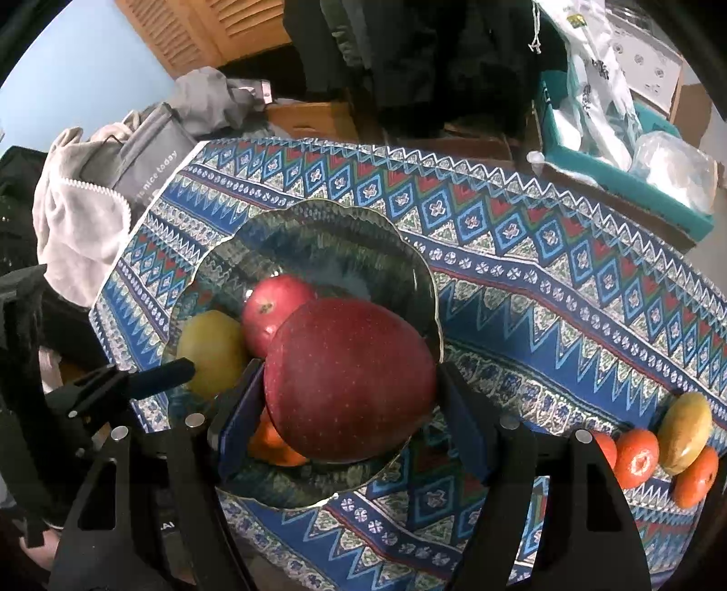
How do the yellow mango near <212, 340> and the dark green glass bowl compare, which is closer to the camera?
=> The yellow mango is nearer.
